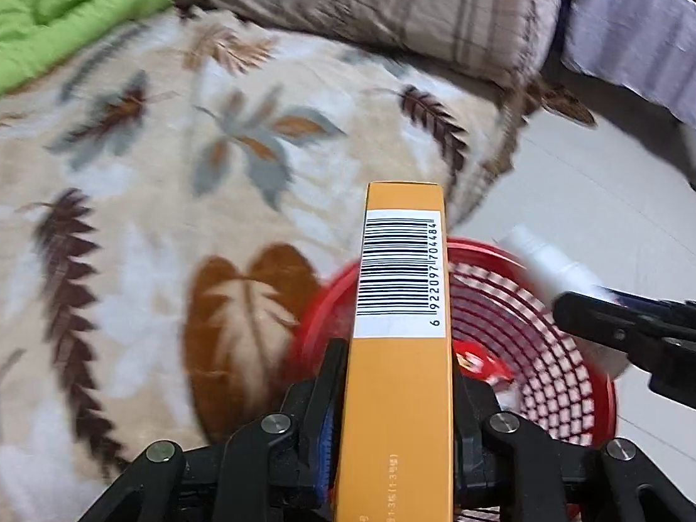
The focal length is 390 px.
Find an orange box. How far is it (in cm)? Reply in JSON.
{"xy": [394, 462], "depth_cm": 7.2}
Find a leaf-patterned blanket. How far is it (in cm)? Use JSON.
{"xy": [112, 254], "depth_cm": 20.9}
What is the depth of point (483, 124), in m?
0.46
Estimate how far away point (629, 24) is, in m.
1.20
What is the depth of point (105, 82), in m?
0.35
